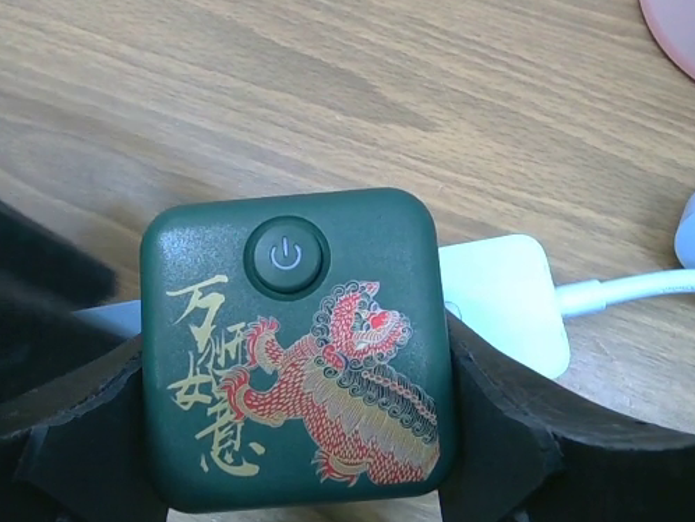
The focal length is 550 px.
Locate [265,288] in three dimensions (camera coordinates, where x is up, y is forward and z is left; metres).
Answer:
(-0.005, 0.102, 0.015)

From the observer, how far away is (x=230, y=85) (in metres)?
0.210

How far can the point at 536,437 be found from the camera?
0.068 meters

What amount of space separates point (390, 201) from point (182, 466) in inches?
2.42

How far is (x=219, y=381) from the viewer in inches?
3.90

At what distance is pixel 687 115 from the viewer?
0.201m

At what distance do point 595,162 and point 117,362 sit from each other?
0.172 m

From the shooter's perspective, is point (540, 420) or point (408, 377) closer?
point (540, 420)

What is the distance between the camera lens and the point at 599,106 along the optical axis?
20.3 cm

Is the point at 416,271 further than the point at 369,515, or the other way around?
the point at 369,515

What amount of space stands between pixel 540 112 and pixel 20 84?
8.01 inches

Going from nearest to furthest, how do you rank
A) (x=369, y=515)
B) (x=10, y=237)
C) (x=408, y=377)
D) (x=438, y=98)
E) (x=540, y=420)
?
(x=540, y=420) < (x=408, y=377) < (x=10, y=237) < (x=369, y=515) < (x=438, y=98)

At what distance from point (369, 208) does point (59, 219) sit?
5.87 inches

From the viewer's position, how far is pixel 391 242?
104 mm

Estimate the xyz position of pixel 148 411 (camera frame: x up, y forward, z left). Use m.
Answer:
(-0.028, 0.101, 0.037)

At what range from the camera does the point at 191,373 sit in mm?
100

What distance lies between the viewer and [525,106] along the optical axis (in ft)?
0.669

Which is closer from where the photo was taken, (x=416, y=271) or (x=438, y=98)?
(x=416, y=271)

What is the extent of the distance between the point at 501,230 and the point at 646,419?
0.253 ft

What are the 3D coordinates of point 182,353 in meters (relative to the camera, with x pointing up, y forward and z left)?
(-0.017, 0.100, 0.030)

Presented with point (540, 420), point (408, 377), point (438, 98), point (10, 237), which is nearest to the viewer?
point (540, 420)

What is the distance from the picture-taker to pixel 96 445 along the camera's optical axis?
8.6 cm

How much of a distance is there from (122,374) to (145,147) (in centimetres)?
13.1
